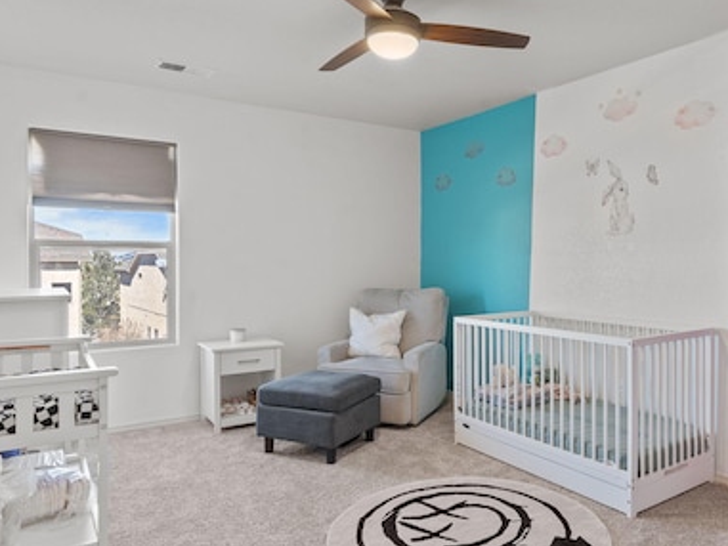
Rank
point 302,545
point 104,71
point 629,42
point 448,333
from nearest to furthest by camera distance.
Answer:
point 302,545, point 629,42, point 104,71, point 448,333

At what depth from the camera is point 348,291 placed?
5154 millimetres

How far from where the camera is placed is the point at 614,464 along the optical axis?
269 centimetres

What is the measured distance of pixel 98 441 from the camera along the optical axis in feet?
5.35

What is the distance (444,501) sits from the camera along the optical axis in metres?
2.89

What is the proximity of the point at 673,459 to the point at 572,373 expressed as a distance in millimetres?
664

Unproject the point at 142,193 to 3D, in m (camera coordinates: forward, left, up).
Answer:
(4.43, 1.49, 0.55)

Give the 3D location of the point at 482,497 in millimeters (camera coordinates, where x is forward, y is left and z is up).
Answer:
(2902, -589, -1099)

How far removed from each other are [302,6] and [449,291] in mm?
2805

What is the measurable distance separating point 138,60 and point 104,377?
8.93 feet

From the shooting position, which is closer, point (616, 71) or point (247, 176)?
point (616, 71)

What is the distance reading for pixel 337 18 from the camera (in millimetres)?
2947

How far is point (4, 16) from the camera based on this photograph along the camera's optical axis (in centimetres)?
318

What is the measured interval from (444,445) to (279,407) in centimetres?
103

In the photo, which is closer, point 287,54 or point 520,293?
point 287,54

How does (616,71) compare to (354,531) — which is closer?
(354,531)

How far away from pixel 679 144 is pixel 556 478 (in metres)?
1.92

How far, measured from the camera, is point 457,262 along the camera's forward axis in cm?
497

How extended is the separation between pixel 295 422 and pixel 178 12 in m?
2.25

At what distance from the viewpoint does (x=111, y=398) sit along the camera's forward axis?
431 cm

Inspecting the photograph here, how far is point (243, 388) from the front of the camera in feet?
15.4

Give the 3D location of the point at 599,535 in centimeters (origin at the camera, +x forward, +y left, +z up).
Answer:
(243, -100, -111)

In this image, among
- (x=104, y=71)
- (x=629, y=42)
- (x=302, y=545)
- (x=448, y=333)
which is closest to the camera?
(x=302, y=545)
